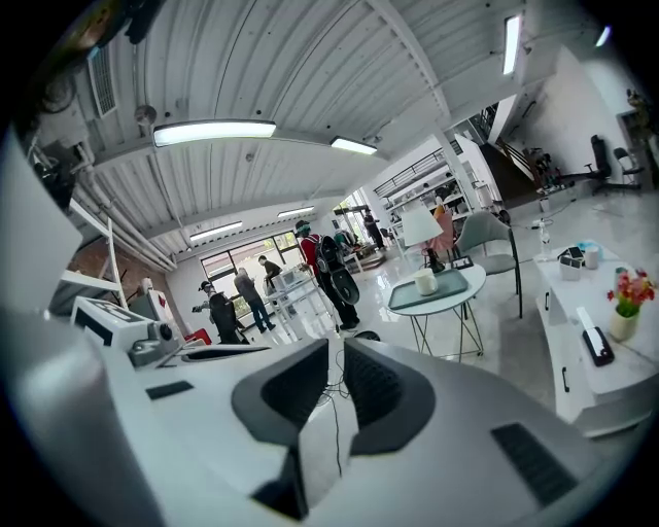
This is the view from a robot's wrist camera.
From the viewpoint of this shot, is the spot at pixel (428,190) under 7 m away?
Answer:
Yes
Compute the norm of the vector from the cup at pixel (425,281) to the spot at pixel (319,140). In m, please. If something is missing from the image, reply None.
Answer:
2.62
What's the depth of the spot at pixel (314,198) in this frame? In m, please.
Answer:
4.14
